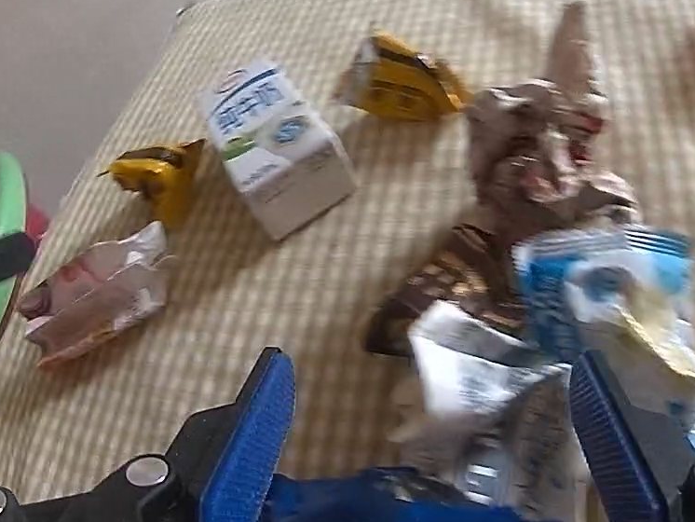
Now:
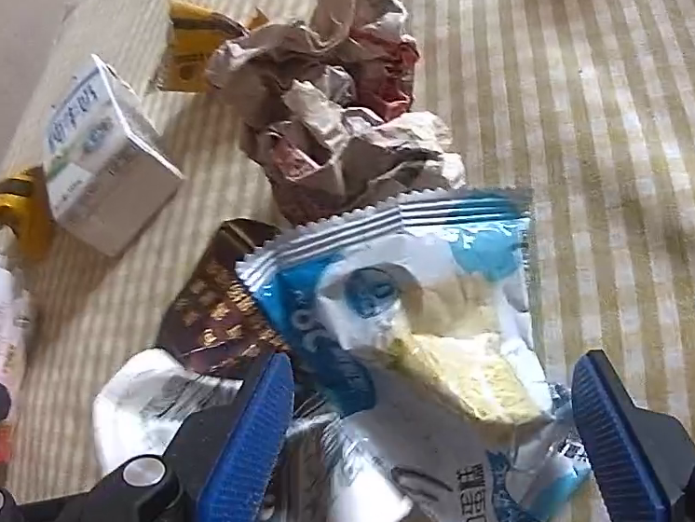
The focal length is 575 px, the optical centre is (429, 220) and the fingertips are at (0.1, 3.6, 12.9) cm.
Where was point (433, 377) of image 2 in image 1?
[647, 346]
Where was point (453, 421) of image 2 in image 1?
[652, 377]
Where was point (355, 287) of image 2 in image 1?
[592, 280]
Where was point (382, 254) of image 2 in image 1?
[615, 261]
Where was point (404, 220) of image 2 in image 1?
[627, 241]
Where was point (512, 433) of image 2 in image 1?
out of view
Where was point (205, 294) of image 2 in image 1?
[442, 275]
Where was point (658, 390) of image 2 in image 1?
out of view
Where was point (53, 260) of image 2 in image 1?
[189, 235]
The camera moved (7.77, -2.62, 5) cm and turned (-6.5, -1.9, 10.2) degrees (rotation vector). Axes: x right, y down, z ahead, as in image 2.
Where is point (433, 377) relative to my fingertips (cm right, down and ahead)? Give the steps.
Match in image 1: (647, 346)
Lens distortion: too large to triangulate
Depth by eye ≈ 11.8 cm
Right of the camera = (x - centre x) · depth / focal length = (433 - 429) · 11.8 / 575 = 0.1 cm
Down from the camera = (y - centre y) · depth / focal length = (377 - 220) · 11.8 / 575 = 3.2 cm
Offset = (right, down, depth) - fingertips = (0.1, 3.2, 11.8) - (0.1, 3.6, 12.9) = (0.0, -0.4, -1.1) cm
Would closing now pinch that exact spot? yes
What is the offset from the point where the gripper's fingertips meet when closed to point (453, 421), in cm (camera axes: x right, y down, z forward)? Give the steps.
Match in image 1: (652, 377)
Lens distortion: too large to triangulate
Depth by eye ≈ 11.6 cm
Right of the camera = (x - centre x) · depth / focal length = (453 - 429) · 11.6 / 575 = 0.5 cm
Down from the camera = (y - centre y) · depth / focal length = (421 - 220) · 11.6 / 575 = 4.1 cm
Offset = (right, down, depth) - fingertips = (0.5, 4.1, 11.6) - (0.1, 3.6, 12.9) = (0.4, 0.5, -1.3) cm
Would closing now pinch that exact spot? yes
